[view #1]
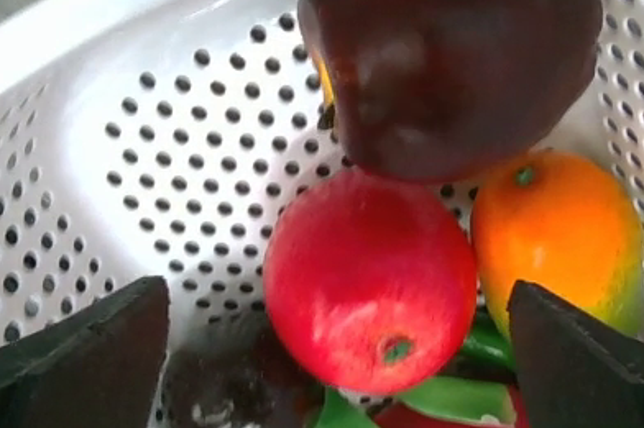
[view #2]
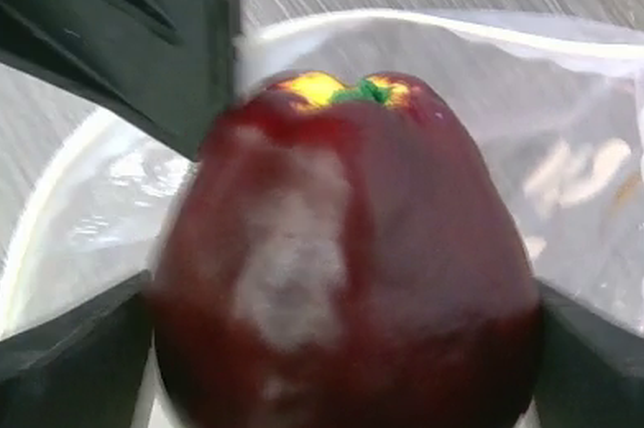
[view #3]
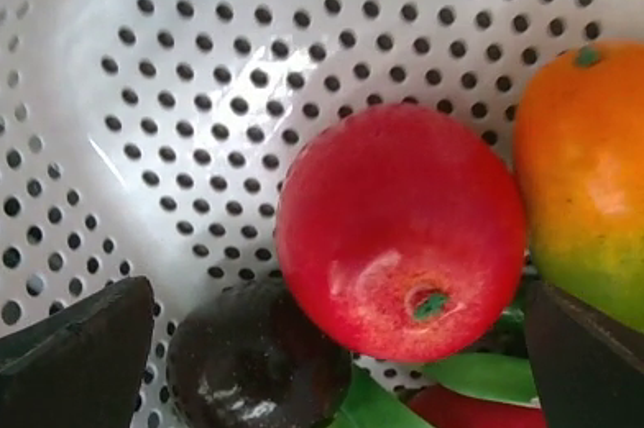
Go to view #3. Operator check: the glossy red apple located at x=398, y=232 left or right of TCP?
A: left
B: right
B: right
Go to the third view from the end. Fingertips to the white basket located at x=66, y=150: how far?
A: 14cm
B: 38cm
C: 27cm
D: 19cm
A: 14cm
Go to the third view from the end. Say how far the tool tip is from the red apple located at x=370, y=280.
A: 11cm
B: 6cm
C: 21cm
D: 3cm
B: 6cm
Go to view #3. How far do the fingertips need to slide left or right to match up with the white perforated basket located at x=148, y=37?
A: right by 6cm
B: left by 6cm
B: left by 6cm
